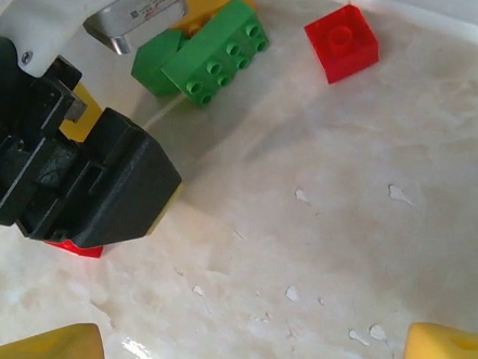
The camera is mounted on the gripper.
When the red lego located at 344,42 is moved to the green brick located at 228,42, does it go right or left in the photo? left
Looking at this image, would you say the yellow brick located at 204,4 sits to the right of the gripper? no
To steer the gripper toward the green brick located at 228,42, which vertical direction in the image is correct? up
